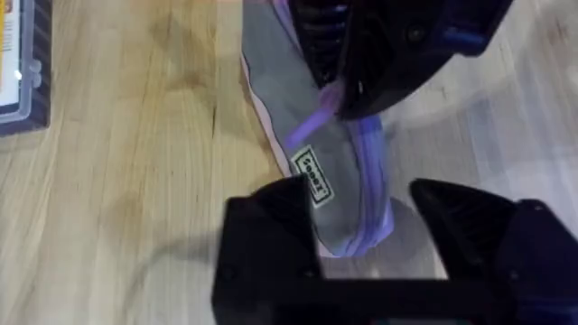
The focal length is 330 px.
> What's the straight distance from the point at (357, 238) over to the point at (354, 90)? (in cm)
11 cm
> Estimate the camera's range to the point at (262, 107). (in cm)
27 cm
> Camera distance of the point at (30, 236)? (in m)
0.27 m
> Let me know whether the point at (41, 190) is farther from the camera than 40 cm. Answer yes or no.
no
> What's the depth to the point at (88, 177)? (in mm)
284 mm
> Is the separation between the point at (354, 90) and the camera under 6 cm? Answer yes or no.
no
